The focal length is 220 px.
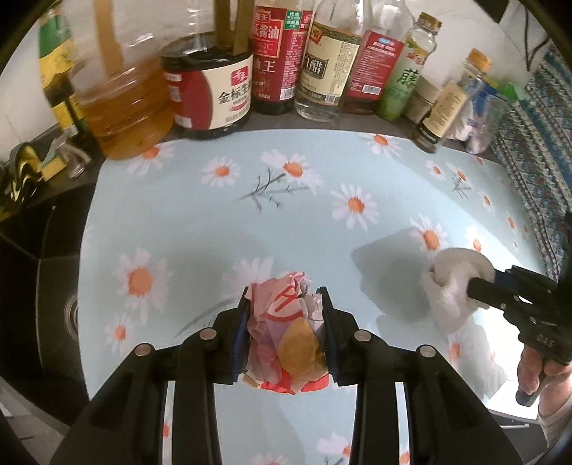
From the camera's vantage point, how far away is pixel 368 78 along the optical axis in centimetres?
22.6

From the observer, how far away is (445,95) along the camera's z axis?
0.200 meters

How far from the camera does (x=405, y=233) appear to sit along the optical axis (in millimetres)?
216

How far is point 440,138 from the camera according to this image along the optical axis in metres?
0.253

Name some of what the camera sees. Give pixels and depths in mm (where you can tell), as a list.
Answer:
- towel [452,282]: 132 mm
- dark sink [53,279]
- daisy-print mat [250,222]: 197 mm
- patterned cloth [536,157]

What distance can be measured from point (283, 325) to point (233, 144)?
21.2 centimetres

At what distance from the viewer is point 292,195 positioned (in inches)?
8.43

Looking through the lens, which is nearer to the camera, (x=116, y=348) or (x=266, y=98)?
(x=116, y=348)

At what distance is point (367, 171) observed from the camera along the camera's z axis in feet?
0.799

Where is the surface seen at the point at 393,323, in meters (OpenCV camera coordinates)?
(0.098, 0.078, 0.176)

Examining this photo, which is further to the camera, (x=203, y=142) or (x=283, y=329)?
(x=203, y=142)

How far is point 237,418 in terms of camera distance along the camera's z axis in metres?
0.129

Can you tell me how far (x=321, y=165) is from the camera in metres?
0.235

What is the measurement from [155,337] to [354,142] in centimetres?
31.0

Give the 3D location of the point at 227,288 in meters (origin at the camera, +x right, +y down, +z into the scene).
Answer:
(-0.049, 0.040, 0.172)

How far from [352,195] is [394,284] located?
10.1cm

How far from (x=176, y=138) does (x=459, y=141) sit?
0.526 meters

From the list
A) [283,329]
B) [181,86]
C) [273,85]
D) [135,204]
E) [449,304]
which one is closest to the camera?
[283,329]
